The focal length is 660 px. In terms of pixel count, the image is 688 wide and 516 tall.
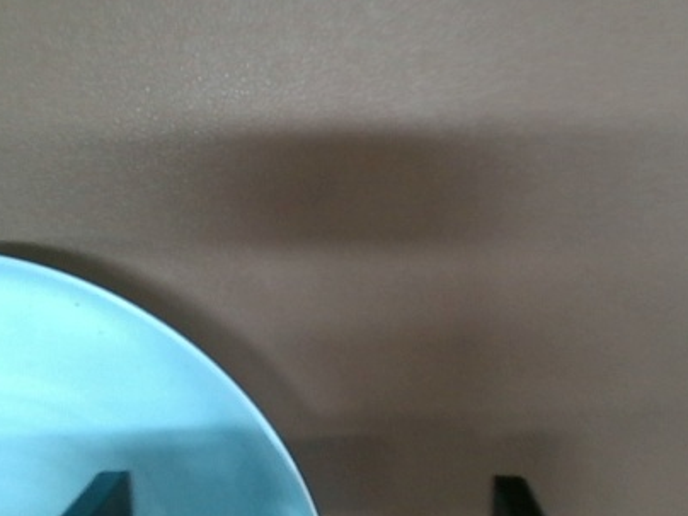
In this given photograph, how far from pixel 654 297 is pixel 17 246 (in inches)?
6.43

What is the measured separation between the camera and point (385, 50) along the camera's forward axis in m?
0.158

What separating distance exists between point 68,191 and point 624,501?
168mm

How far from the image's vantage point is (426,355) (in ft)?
0.562

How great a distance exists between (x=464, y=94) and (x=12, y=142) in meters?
0.111

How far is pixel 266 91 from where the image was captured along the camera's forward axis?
160mm

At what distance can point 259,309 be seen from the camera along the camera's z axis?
0.170m

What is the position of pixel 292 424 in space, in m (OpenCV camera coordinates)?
(-0.014, 0.044, 0.175)

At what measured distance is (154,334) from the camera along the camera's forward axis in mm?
161

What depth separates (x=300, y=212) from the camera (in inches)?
6.51

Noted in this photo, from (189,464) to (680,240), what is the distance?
13.9 centimetres

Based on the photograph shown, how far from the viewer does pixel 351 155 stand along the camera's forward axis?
163 millimetres

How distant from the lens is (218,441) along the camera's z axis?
0.557 feet

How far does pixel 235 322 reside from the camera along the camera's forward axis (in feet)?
0.559

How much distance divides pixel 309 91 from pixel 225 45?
23mm

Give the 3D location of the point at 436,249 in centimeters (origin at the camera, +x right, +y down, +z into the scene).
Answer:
(2.4, -0.2, 16.6)

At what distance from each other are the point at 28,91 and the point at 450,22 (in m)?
0.103

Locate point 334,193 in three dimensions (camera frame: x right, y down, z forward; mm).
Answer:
(-2, -16, 165)
